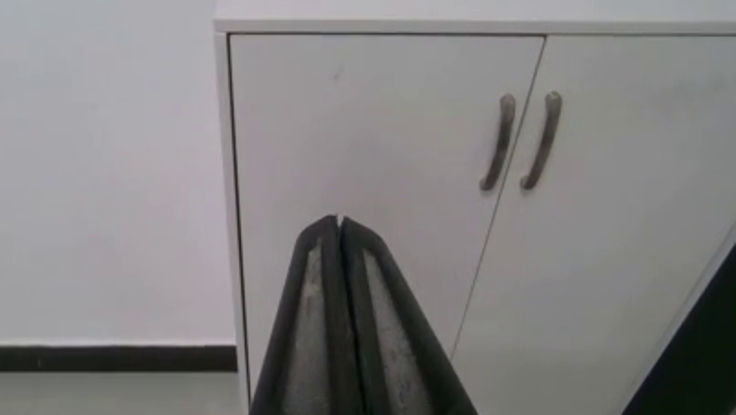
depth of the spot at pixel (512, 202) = 626 mm.
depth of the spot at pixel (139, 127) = 840 mm.
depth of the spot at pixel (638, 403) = 1085 mm.
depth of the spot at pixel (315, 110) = 527 mm.
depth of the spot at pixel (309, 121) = 533 mm.
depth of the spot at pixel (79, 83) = 790 mm.
